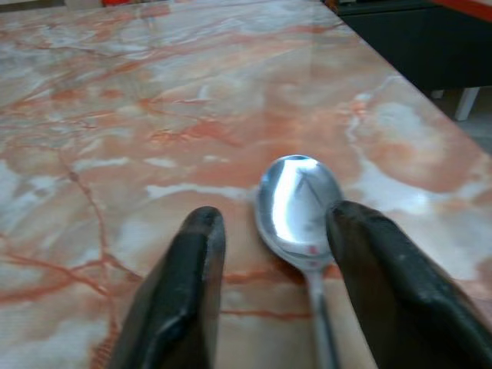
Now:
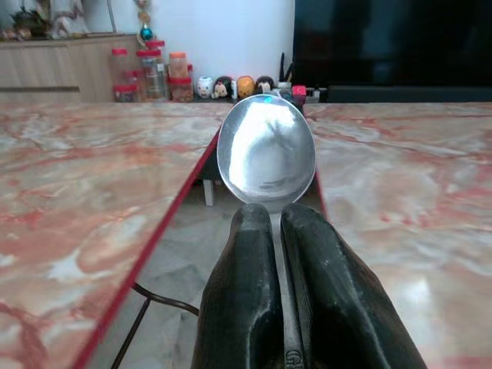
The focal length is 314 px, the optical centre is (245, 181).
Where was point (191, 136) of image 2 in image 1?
[302, 17]
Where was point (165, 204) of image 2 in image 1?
[402, 86]
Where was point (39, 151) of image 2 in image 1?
[101, 57]
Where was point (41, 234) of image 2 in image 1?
[260, 148]
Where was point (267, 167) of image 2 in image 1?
out of view
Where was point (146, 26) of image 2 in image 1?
out of view
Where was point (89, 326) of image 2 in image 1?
out of view
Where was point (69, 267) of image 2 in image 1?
[393, 187]
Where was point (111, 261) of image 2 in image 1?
[456, 168]
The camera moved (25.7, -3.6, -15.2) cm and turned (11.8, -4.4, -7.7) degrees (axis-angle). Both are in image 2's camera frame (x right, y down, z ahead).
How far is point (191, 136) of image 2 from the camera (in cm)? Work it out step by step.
Match in image 1: (302, 17)
Lens distortion: small
Corrected for the turn = (302, 17) rotated by (-11.8, 4.4, 7.7) degrees = (338, 100)
Parallax in x = 338 - 191 = 147 px
Pixels from centre = 338 - 245 = 93 px
Depth = (focal length * move right - pixels from centre * move ahead) / parallax = (314 * 25.7 - 93 * (-15.2)) / 147 = (8069.8 - (-1413.6)) / 147 = 9483.4 / 147 = 64.5 cm
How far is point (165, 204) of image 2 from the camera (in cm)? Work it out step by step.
Match in image 1: (402, 86)
Lens distortion: small
Corrected for the turn = (402, 86) rotated by (-11.8, 4.4, 7.7) degrees = (435, 174)
Parallax in x = 435 - 165 = 270 px
Pixels from centre = 435 - 245 = 190 px
Depth = (focal length * move right - pixels from centre * move ahead) / parallax = (314 * 25.7 - 190 * (-15.2)) / 270 = (8069.8 - (-2888)) / 270 = 10957.8 / 270 = 40.6 cm
